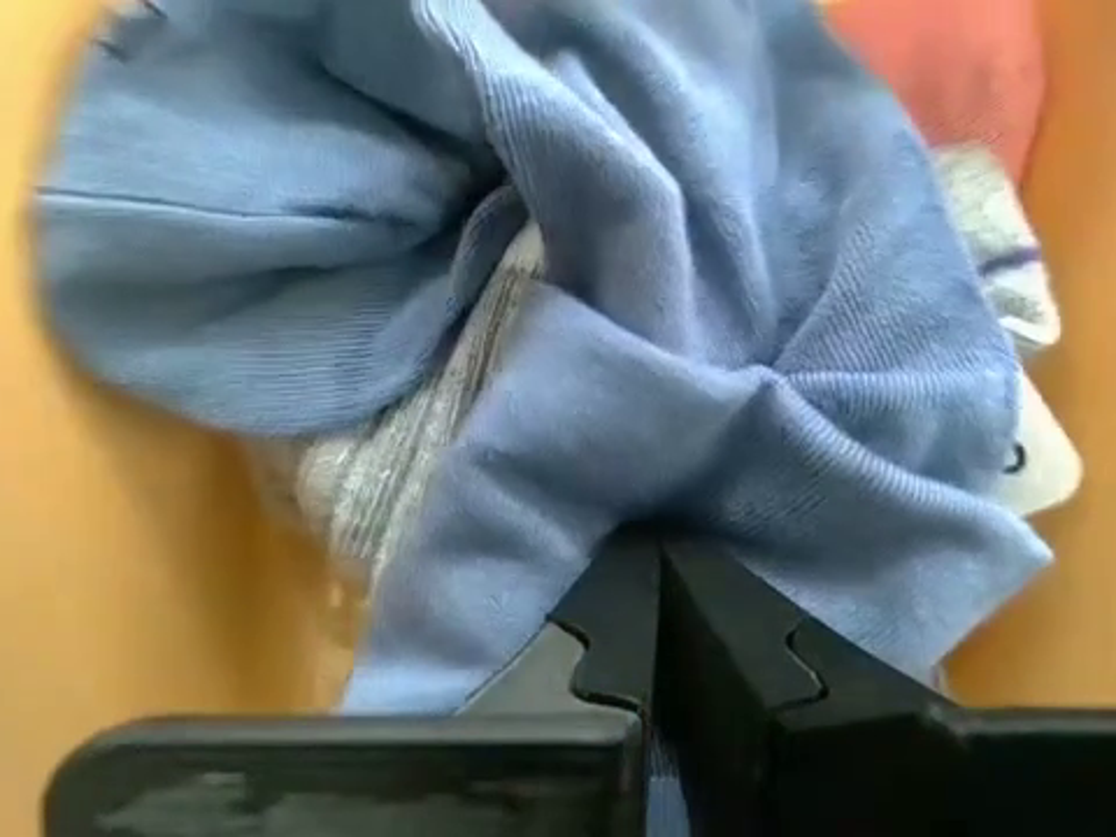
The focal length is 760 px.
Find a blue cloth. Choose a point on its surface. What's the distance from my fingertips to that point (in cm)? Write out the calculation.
Where the fingertips would meet: pixel (664, 548), depth ≈ 10.9 cm
Blue cloth: pixel (754, 382), depth ≈ 9.5 cm
Forward = object depth - fingertip depth = 9.5 - 10.9 = -1.4 cm
Right of the fingertips ≈ 1.0 cm
Down from the fingertips ≈ -2.3 cm
Straight-line distance = √(forward² + right² + down²) = √((-1.4)² + 1.0² + (-2.3)²) = 2.9 cm
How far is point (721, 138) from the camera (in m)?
0.10
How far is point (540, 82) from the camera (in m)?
0.10
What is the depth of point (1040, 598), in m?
0.11
